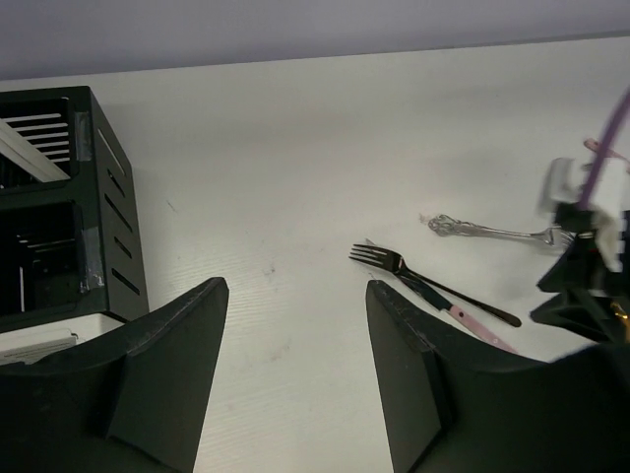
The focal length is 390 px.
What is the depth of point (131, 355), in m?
0.075
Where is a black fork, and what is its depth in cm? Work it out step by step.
Pixel: (388, 260)
Endpoints: (354, 246), (519, 320)
Size in pixels = √((519 - 354)² + (320 - 246)²) = 181 px
True size ≈ 20.6 cm
Depth = focal length · true size / size in pixels = 390 · 20.6 / 181 = 44.4 cm
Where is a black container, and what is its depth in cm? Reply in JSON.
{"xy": [53, 250], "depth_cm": 34.7}
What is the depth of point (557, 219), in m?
0.256
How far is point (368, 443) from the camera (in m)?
0.370
